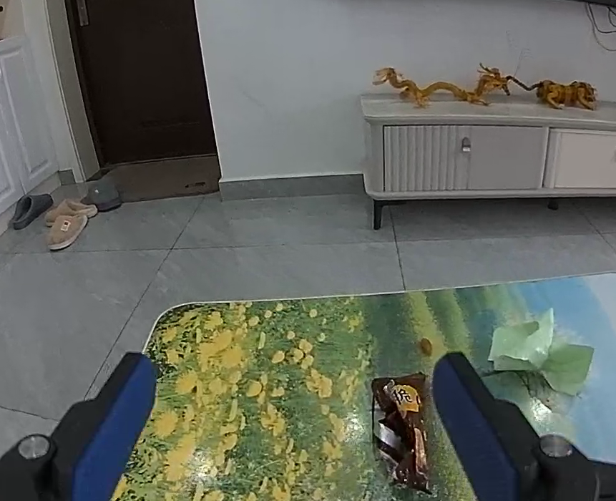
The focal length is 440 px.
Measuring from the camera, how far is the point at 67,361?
42.11 inches

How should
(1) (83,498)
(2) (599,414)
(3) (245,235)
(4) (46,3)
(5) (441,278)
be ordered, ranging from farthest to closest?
(4) (46,3) → (3) (245,235) → (5) (441,278) → (2) (599,414) → (1) (83,498)

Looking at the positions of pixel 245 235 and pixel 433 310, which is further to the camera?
pixel 245 235

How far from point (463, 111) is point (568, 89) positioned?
0.48 meters

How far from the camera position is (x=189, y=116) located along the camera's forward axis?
2296 millimetres

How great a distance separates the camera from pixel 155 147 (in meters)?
2.41

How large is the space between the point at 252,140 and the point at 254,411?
1.50m

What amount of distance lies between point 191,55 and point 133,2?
472 millimetres

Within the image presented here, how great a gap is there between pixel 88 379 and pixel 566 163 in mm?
1672

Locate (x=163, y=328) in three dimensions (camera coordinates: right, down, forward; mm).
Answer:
(-159, 87, 463)

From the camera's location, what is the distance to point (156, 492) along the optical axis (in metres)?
0.29

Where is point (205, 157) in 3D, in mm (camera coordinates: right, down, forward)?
(-564, -510, 2344)

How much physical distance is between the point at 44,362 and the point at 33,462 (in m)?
1.25

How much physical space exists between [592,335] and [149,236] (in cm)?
158.4

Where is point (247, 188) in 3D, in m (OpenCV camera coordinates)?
(-0.253, -0.260, 1.830)

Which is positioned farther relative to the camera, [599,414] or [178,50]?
[178,50]

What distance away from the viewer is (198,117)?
7.507ft

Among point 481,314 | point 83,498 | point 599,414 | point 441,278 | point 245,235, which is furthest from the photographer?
point 245,235

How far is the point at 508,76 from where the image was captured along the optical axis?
1399 millimetres

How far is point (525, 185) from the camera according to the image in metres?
1.41

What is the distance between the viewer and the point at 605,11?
1273 millimetres

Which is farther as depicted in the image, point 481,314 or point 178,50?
point 178,50

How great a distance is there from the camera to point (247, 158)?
1777mm
